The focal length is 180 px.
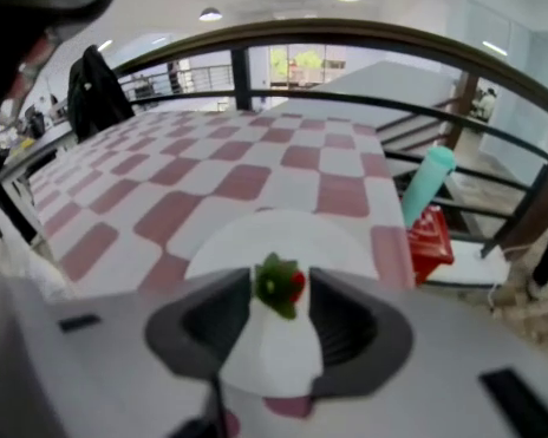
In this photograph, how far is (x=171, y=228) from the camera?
0.619 feet

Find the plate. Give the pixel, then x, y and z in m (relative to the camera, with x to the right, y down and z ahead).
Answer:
(282, 230), at (0.008, 0.011, 0.171)

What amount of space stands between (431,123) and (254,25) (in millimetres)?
2041

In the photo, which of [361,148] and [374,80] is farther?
[374,80]

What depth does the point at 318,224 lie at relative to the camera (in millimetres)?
170

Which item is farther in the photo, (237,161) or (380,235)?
(237,161)

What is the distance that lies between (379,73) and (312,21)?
1618mm

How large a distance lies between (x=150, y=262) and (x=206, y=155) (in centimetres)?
22.0

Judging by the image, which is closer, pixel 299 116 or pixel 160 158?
pixel 160 158

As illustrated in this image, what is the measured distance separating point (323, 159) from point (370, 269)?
0.195 metres

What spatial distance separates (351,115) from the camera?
1.620 m

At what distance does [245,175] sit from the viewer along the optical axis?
25.5cm

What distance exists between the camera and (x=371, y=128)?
0.384m

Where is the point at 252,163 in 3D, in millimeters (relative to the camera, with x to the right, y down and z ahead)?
(-36, -89, 275)

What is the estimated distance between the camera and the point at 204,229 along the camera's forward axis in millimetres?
188

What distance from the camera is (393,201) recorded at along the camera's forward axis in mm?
203

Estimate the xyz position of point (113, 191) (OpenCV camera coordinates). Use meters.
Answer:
(-0.270, -0.034, 0.238)

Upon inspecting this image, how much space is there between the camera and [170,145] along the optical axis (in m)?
0.347
